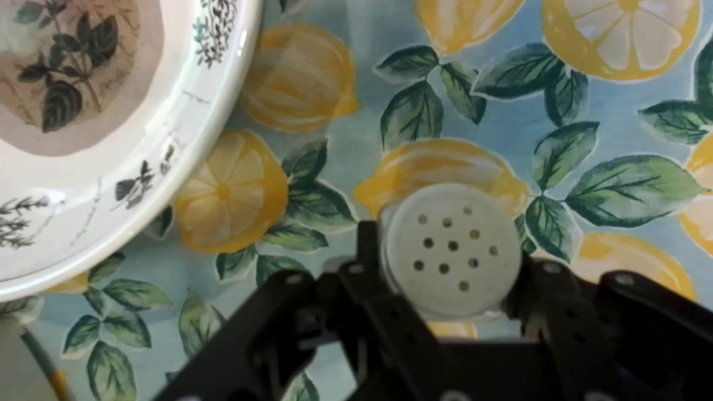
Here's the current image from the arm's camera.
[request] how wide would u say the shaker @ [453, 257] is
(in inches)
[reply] about 1.8 inches
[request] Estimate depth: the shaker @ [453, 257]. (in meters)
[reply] about 0.136 meters
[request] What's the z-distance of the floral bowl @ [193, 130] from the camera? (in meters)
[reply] about 0.185 meters
